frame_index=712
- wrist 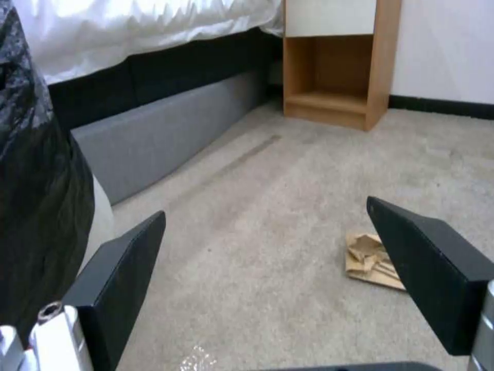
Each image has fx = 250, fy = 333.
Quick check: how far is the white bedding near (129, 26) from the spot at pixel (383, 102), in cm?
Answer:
Approximately 100.9 centimetres.
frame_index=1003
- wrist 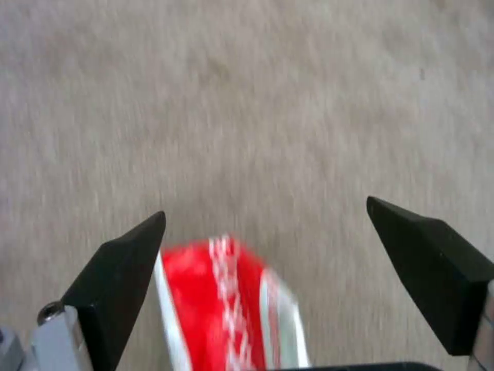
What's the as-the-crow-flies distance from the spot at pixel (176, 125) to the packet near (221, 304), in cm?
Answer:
Approximately 12.7 centimetres.
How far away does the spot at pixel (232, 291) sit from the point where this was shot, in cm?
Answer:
Approximately 16.6 centimetres.
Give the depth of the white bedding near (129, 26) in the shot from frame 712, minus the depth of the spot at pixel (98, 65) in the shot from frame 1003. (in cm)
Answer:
39.1 centimetres.
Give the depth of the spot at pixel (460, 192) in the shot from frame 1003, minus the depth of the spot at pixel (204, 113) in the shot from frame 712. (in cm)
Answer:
-67.1 centimetres.
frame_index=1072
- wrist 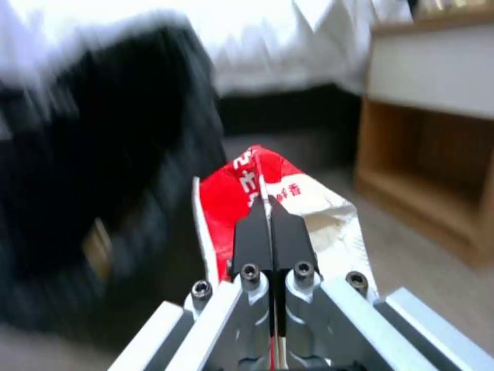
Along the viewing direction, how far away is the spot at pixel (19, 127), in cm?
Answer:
Approximately 30.4 centimetres.
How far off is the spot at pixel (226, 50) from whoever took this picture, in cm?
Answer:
Approximately 66.0 centimetres.
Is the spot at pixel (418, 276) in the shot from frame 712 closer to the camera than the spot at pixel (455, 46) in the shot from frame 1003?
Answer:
Yes.
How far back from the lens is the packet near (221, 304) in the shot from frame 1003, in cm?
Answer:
Approximately 16.1 centimetres.
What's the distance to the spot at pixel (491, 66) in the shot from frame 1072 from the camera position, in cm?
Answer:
Approximately 52.9 centimetres.
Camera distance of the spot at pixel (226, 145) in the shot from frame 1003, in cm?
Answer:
Approximately 23.5 centimetres.
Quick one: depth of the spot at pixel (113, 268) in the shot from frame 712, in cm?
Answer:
Approximately 9.1 centimetres.
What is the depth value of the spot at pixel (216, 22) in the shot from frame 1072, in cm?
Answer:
Approximately 64.3 centimetres.
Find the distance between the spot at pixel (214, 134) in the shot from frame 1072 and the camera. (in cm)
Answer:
Approximately 25.6 centimetres.
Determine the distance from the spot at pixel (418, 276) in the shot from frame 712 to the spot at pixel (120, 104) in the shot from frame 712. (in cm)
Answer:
Approximately 77.0 centimetres.
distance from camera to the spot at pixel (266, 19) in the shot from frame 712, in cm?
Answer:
Approximately 101.4 centimetres.
